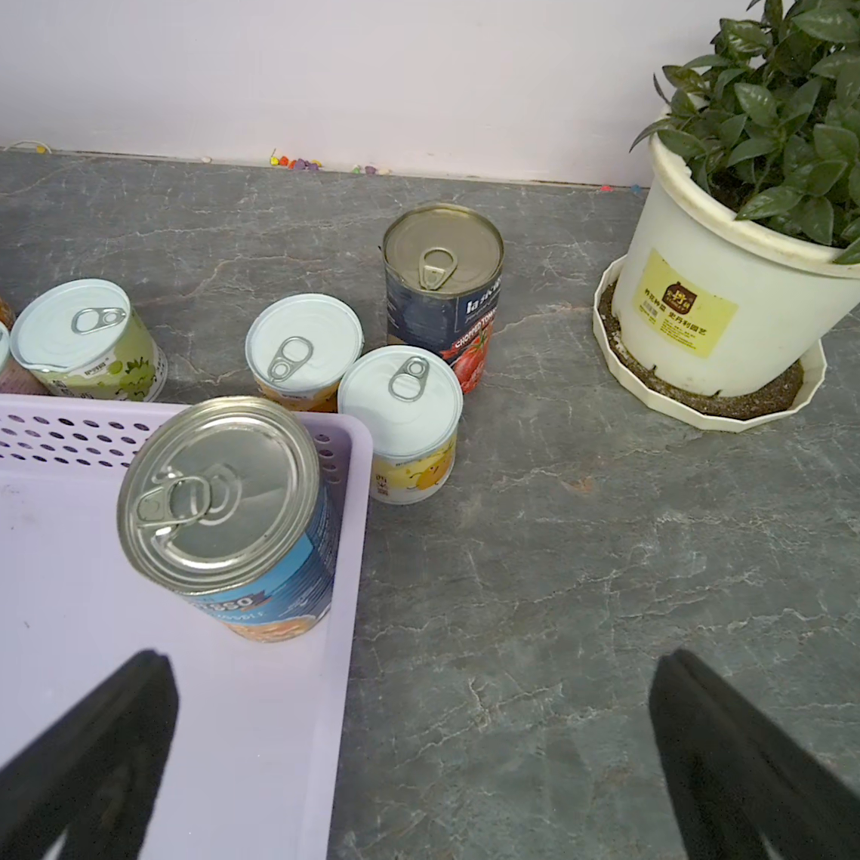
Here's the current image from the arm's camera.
farther target (the blue label near <270, 606>, the green can near <84, 345>)	the green can
width across the dark can near <441, 241>	67 millimeters
